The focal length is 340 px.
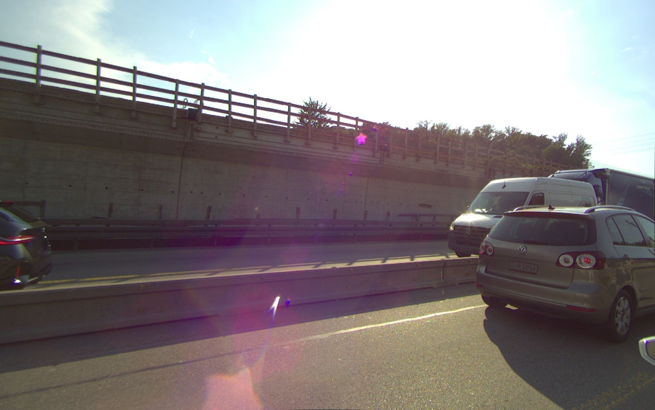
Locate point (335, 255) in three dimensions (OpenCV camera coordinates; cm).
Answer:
(16, 136, 989)

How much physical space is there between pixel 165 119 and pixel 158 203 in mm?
3166

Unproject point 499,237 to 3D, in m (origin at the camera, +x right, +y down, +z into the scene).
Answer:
(2.03, 0.34, 4.02)

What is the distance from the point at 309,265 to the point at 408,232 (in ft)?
34.1

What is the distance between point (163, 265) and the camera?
756 cm

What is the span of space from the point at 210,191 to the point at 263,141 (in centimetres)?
323

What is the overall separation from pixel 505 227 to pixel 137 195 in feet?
45.4

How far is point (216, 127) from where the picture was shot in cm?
1405

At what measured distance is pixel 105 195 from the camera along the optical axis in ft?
42.9

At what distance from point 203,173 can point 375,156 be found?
9.02 m

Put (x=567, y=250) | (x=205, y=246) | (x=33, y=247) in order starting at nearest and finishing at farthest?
(x=567, y=250) < (x=33, y=247) < (x=205, y=246)

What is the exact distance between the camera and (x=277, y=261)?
858cm

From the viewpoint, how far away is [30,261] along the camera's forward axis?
411 centimetres

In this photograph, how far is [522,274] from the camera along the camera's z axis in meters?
3.65

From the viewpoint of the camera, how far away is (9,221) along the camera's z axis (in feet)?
13.5

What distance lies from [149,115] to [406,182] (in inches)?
574

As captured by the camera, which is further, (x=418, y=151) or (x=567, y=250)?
(x=418, y=151)

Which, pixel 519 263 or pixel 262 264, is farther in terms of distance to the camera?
pixel 262 264

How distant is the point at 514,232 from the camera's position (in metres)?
3.90

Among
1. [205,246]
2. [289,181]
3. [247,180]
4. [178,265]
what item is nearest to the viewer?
[178,265]

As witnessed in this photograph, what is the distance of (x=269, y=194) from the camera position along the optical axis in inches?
651

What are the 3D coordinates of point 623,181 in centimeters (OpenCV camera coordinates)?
(1753, -146, 2009)

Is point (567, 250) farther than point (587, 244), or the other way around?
point (587, 244)
